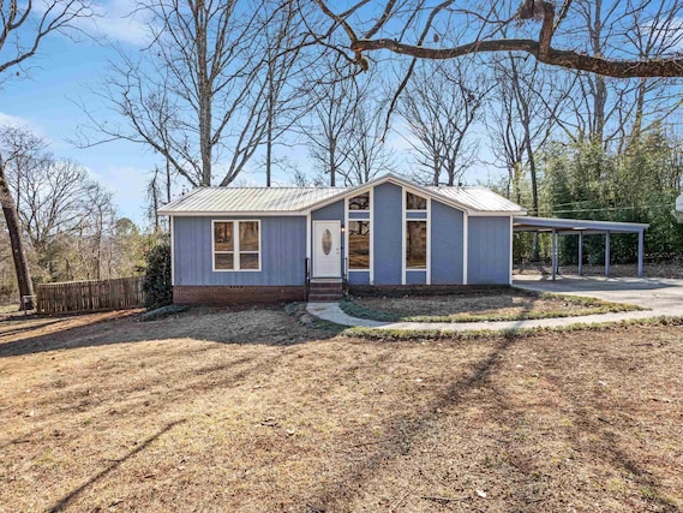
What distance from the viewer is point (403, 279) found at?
11.8m

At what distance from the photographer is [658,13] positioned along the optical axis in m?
3.85

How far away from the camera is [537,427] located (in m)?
3.25

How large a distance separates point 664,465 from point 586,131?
22486 mm

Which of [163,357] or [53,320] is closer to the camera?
[163,357]

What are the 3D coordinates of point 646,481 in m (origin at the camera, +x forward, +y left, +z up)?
(2.46, -1.89, -1.39)

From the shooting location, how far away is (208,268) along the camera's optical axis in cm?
1162

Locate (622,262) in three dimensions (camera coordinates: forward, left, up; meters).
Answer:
(19.00, -13.45, -0.28)

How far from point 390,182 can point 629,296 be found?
687 centimetres

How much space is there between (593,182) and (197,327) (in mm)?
18837

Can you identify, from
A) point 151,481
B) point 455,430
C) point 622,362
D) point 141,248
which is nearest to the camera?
point 151,481

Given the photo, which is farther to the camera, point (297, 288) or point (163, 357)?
point (297, 288)

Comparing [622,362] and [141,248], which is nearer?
[622,362]

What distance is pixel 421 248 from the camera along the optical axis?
11.8m

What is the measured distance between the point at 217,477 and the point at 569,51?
564 centimetres

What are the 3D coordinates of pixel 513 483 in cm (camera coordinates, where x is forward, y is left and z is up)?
(251, -108, -143)

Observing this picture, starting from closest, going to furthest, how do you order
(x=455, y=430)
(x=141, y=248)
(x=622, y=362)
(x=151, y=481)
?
(x=151, y=481) < (x=455, y=430) < (x=622, y=362) < (x=141, y=248)

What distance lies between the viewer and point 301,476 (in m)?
2.70

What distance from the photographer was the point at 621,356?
5104mm

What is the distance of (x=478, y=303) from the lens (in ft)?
31.8

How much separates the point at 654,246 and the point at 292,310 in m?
17.1

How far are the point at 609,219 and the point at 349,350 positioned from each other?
57.9 feet

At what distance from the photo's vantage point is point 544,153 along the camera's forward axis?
2178 centimetres
